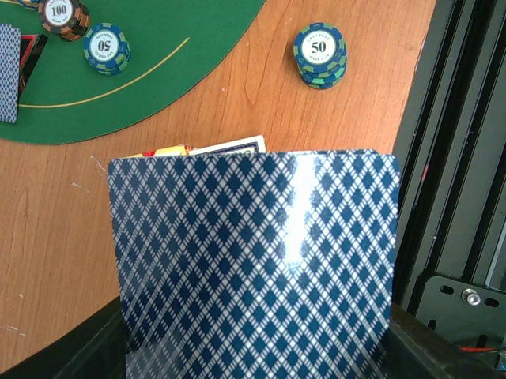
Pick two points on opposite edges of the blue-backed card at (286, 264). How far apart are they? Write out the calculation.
Actual size ~ 6.0 cm
Opposite edges: (116, 264), (394, 264)
Size in the image = 394 - 116 = 278 px
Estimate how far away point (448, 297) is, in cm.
25.0
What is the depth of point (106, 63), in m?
0.27
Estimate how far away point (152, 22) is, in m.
0.28
